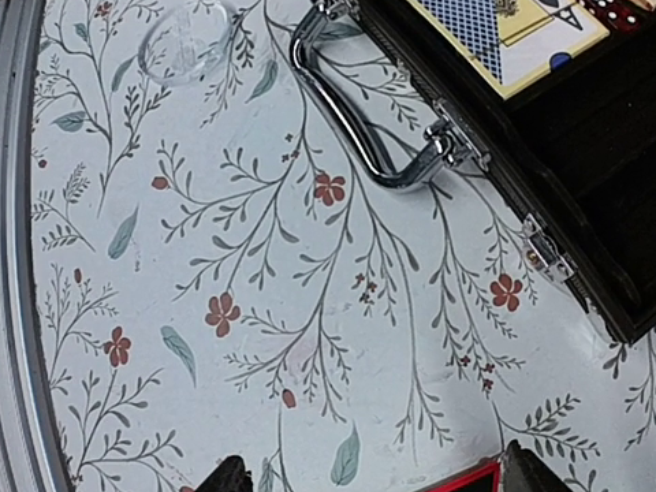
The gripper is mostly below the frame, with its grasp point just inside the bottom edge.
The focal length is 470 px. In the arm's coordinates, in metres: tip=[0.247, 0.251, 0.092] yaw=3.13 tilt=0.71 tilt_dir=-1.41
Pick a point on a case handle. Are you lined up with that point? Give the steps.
Case handle: at (442, 152)
Spot straight below the gripper: (409, 424)
Gap right in the picture ≈ 0.019 m
Gap up in the picture ≈ 0.103 m
Picture right, in the arm's axes = (cos(yaw), sin(yaw)) = (cos(3.13), sin(3.13)) = (-1.000, 0.012)
Picture up, in the arm's axes = (-sin(yaw), cos(yaw)) = (-0.012, -1.000)
Move = gap right × picture right + gap up × picture up = 0.019 × (-1.000, 0.012) + 0.103 × (-0.012, -1.000) = (-0.020, -0.103) m
Target = tip + move = (0.247, 0.251) + (-0.020, -0.103) = (0.227, 0.148) m
Length of the move = √((-0.020)² + (-0.103)²) = 0.105 m
Lined up (within 0.02 m)? 0.105 ≥ 0.02, so no
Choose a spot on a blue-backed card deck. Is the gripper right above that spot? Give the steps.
Blue-backed card deck: at (517, 26)
Spot straight below the gripper: (409, 424)
Gap right in the picture ≈ 0.057 m
Gap up in the picture ≈ 0.161 m
Picture right, in the arm's axes = (cos(yaw), sin(yaw)) = (cos(3.13), sin(3.13)) = (-1.000, 0.012)
Picture up, in the arm's axes = (-sin(yaw), cos(yaw)) = (-0.012, -1.000)
Move = gap right × picture right + gap up × picture up = 0.057 × (-1.000, 0.012) + 0.161 × (-0.012, -1.000) = (-0.059, -0.160) m
Target = tip + move = (0.247, 0.251) + (-0.059, -0.160) = (0.188, 0.091) m
Length of the move = √((-0.059)² + (-0.160)²) = 0.171 m
Lined up (within 0.02 m)? 0.171 ≥ 0.02, so no
